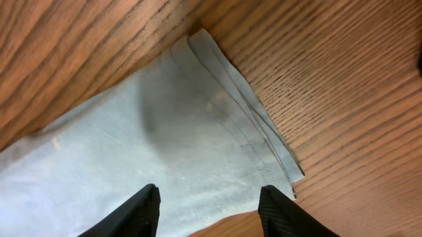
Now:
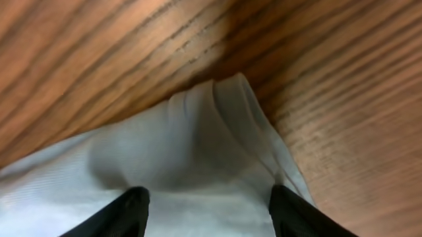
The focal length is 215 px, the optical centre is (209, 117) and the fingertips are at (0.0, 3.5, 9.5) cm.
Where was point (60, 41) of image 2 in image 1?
[79, 22]
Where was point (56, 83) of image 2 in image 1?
[78, 55]
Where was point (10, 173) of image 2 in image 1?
[49, 130]
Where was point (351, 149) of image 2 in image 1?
[293, 80]
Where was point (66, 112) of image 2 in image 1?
[88, 75]
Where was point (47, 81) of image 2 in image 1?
[72, 54]
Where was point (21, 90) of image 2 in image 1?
[52, 63]
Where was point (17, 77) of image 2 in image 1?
[49, 53]
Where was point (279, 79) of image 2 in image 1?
[235, 33]
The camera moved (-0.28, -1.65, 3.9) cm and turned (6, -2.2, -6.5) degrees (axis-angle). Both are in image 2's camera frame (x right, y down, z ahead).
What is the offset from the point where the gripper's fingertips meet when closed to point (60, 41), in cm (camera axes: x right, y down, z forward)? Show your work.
In image 1: (79, 22)
Lens distortion: small
Without the rotation = (79, 22) rotated by (-6, 2.2, 6.5) degrees = (105, 37)
Parallax in x = 105 − 60 = 45 px
Pixels from centre = 105 − 209 = -104 px
Depth = (focal length × move right − pixels from centre × move ahead) ÷ parallax = (215 × (-0.28) − (-104) × 3.9) ÷ 45 = (-60.2 − (-405.6)) ÷ 45 = 345.4 ÷ 45 = 7.7 cm
Right of the camera = (x − centre x) × depth ÷ focal length = (60 − 209) × 7.7 ÷ 215 = -5.3 cm
Down from the camera = (y − centre y) × depth ÷ focal length = (41 − 117) × 7.7 ÷ 215 = -2.7 cm
Offset = (right, down, depth) − fingertips = (-5.3, -2.7, 7.7) − (0.0, 3.5, 9.5) = (-5.3, -6.2, -1.8) cm
Would the fingertips close on that exact spot? no
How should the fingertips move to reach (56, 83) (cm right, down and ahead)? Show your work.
In image 1: (78, 55)
Lens distortion: small
Without the rotation = (78, 55) rotated by (-6, 2.2, 6.5) degrees = (99, 67)
Parallax in x = 99 − 56 = 43 px
Pixels from centre = 99 − 209 = -110 px
Depth = (focal length × move right − pixels from centre × move ahead) ÷ parallax = (215 × (-0.28) − (-110) × 3.9) ÷ 43 = (-60.2 − (-429)) ÷ 43 = 368.8 ÷ 43 = 8.6 cm
Right of the camera = (x − centre x) × depth ÷ focal length = (56 − 209) × 8.6 ÷ 215 = -6.1 cm
Down from the camera = (y − centre y) × depth ÷ focal length = (83 − 117) × 8.6 ÷ 215 = -1.4 cm
Offset = (right, down, depth) − fingertips = (-6.1, -1.4, 8.6) − (0.0, 3.5, 9.5) = (-6.1, -4.9, -0.9) cm
Would the fingertips close on that exact spot? no
